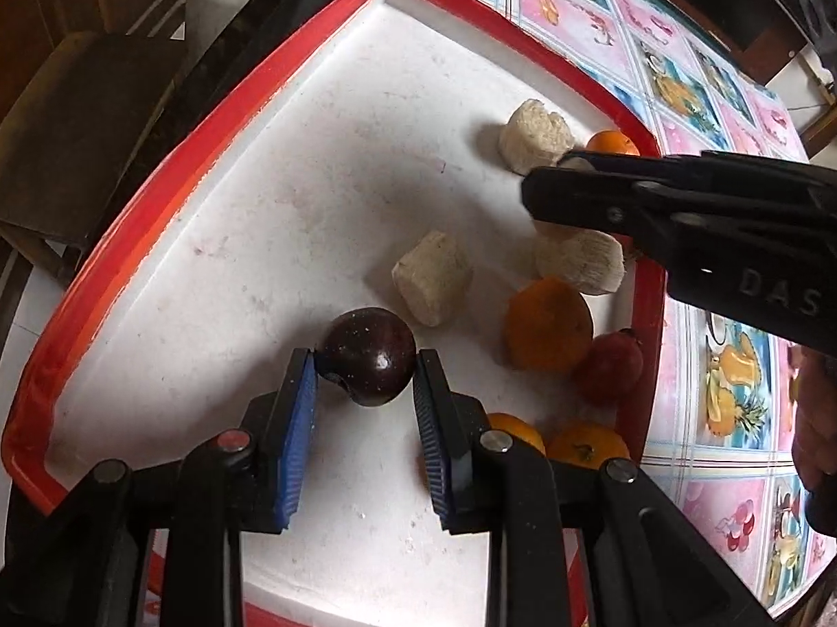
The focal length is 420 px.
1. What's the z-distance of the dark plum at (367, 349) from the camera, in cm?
Maybe 11.0 centimeters.
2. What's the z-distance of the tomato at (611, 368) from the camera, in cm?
Maybe 14.3 centimeters.
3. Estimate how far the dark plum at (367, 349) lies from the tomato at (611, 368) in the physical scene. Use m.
Estimated: 0.104 meters.
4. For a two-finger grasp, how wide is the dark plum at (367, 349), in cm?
Close to 2.7 centimeters.
